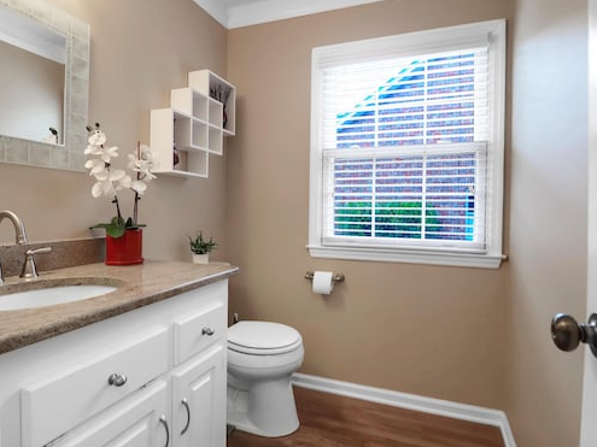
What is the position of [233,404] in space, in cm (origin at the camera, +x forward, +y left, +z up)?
(204, 37, -102)

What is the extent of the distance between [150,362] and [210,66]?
6.25ft

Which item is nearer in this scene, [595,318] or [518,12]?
[595,318]

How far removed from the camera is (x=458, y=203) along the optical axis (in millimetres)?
2033

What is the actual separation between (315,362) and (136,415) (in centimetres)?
151

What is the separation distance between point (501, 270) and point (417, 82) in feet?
3.78

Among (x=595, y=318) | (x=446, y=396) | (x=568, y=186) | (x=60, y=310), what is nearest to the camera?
(x=595, y=318)

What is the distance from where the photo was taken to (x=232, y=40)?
8.01 ft

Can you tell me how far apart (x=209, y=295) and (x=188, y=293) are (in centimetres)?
13

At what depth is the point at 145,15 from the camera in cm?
174

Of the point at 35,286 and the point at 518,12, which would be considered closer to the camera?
the point at 35,286

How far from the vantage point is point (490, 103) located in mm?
1950

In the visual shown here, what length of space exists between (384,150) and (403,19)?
0.76 meters

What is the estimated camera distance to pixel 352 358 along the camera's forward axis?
7.29ft

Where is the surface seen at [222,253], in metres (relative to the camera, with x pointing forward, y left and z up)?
(2.47, 0.53, -0.21)

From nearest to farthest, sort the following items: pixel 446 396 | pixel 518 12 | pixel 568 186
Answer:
pixel 568 186 < pixel 518 12 < pixel 446 396

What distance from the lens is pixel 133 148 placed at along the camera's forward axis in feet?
5.58

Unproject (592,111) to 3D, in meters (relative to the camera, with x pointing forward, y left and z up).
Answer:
(0.60, -0.48, 0.19)

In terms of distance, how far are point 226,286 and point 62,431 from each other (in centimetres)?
72

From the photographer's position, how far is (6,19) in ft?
3.83

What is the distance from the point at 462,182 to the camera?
79.7 inches

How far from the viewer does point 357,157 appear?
2.21 m

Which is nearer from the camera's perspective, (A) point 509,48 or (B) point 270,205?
(A) point 509,48
